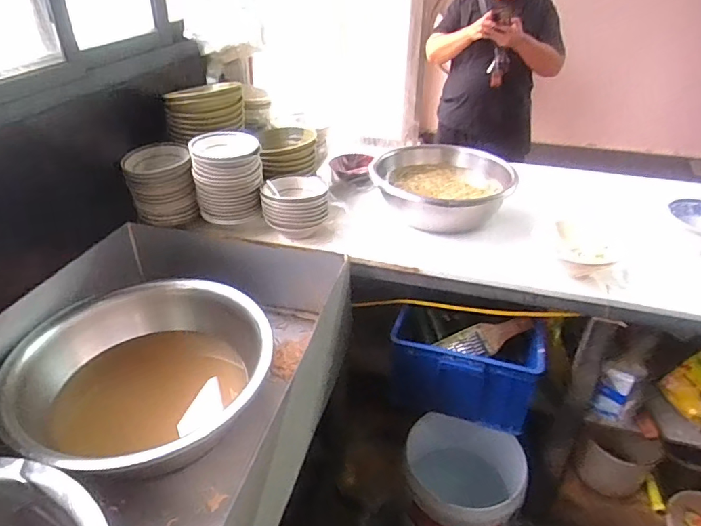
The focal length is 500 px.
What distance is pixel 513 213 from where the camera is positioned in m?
1.346

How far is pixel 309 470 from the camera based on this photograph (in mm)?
1483

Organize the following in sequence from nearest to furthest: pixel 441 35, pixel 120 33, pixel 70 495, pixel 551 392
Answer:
pixel 70 495 → pixel 120 33 → pixel 551 392 → pixel 441 35

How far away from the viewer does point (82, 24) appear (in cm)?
112.9

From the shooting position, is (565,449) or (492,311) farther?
(565,449)

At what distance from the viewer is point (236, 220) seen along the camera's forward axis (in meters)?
1.277

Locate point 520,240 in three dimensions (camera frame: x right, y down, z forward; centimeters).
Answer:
(45.2, -5.8, 134.4)

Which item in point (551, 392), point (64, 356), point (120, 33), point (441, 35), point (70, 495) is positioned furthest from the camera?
point (441, 35)

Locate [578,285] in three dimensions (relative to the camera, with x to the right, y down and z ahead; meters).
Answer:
(0.551, 0.055, 1.228)

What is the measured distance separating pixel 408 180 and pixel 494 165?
24.2cm

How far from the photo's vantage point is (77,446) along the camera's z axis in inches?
52.35

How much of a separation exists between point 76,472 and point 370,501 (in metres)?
0.952

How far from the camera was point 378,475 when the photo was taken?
1514 millimetres

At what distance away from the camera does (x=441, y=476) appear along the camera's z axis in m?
1.354

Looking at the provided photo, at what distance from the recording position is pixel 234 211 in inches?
49.94

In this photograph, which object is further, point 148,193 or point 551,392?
point 551,392

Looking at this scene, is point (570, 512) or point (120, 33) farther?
point (570, 512)

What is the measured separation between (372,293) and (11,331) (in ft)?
3.188

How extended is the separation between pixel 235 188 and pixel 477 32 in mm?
1362

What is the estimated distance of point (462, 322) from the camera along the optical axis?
1355mm

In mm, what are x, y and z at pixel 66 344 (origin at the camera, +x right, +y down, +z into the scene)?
(-573, 163, 1007)

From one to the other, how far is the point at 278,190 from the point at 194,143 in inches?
9.01

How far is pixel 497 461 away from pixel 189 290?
3.170 feet
